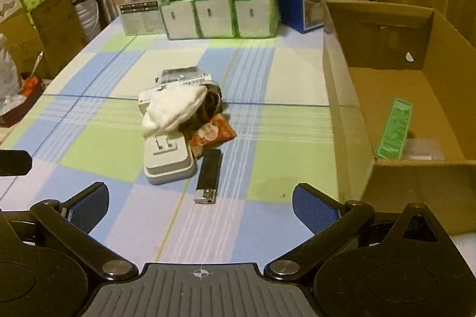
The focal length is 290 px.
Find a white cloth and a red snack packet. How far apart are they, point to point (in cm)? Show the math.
White cloth: pixel (174, 105), depth ≈ 38.6 cm
Red snack packet: pixel (217, 130), depth ≈ 39.7 cm
Difference in the image plane ≈ 6.7 cm
Depth difference = 39.7 - 38.6 = 1.1 cm
Distance = sqrt(difference in the image plane^2 + depth difference^2) = sqrt(6.7^2 + 1.1^2) = 6.8 cm
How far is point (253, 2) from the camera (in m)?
0.55
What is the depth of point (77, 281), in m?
0.05
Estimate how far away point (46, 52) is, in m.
1.20
